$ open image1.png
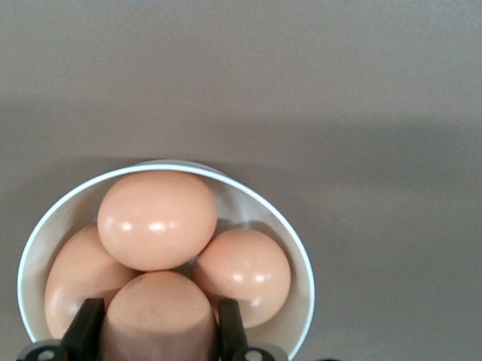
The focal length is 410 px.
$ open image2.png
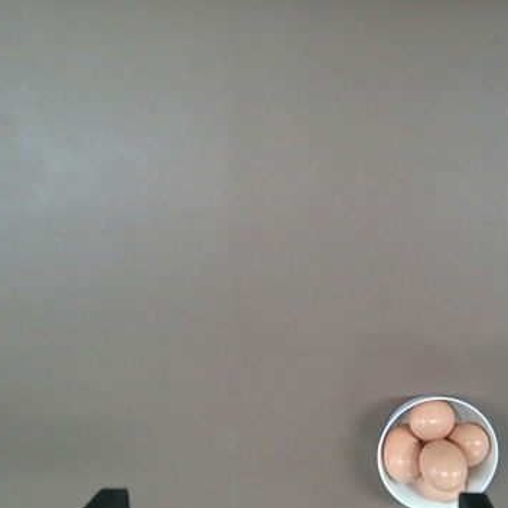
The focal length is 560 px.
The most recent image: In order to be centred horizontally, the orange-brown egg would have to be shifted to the left.
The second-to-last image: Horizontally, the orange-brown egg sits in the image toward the left.
